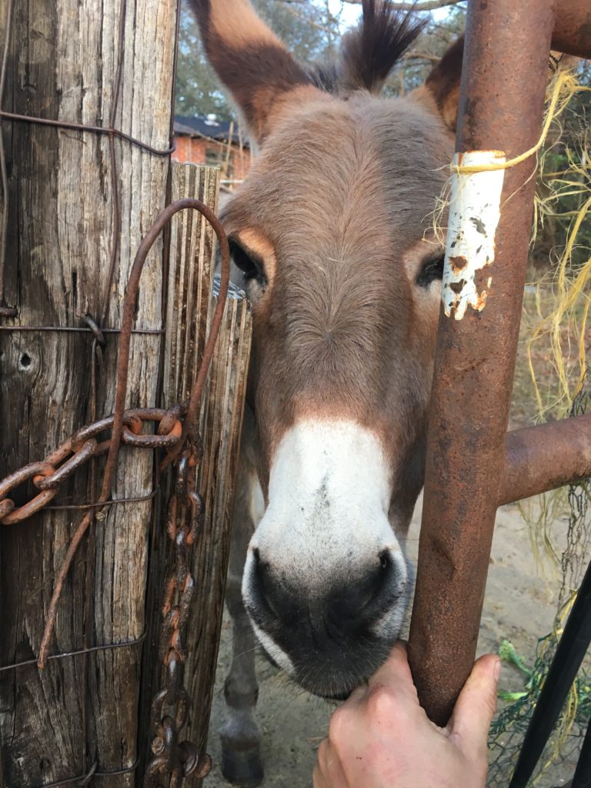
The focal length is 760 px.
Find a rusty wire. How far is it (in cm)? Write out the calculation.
Position in the image: (120, 392)
Edges: (41, 666), (208, 206)
Size in pixels = sqrt((208 - 41)**2 + (666 - 206)**2) = 489 px
Actual size ~ 33.0 cm
Depth = focal length * actual size / size in pixels = 760 * 33.0 / 489 = 51.3 cm
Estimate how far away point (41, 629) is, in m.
0.531
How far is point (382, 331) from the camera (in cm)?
68.9
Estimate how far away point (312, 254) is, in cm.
72.1
